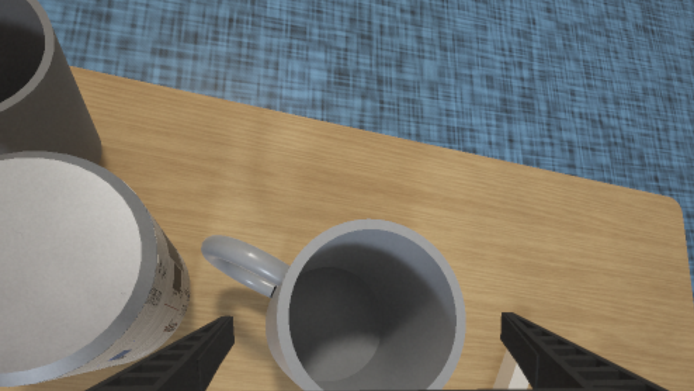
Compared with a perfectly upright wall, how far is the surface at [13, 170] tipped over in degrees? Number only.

90

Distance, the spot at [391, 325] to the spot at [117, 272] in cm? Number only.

15.3

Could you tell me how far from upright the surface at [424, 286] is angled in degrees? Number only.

0

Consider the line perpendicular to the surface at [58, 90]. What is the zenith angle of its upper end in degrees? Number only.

84

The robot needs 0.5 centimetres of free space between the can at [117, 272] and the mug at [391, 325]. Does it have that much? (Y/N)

Y

